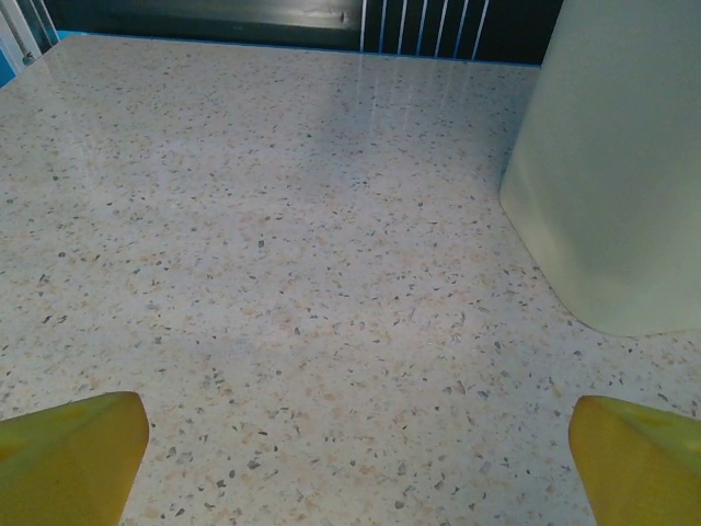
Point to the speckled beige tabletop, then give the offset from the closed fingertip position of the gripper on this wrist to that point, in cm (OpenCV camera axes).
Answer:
[274,274], offset (-3.9, -2.8, 11.9)

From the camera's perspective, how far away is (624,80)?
153 millimetres

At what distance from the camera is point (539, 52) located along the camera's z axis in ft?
1.333

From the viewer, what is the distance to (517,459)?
157mm

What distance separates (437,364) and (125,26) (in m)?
0.430

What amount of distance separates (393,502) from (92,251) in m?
0.185

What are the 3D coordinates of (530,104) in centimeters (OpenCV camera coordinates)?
(9.0, -7.8, 21.1)

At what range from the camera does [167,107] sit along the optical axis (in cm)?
31.2

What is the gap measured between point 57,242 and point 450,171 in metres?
0.229

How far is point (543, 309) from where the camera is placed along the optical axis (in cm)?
20.4

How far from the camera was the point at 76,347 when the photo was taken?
0.589ft

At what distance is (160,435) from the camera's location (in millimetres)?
157

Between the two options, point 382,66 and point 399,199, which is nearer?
point 399,199

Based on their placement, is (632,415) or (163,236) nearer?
(632,415)

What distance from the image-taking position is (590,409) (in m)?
0.086

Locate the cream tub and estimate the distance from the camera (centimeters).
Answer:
[613,164], 16.4 centimeters

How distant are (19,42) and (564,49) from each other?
1.494 ft

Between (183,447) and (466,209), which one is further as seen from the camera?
(466,209)

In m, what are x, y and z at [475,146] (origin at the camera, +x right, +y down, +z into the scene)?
(0.087, -0.081, 0.296)
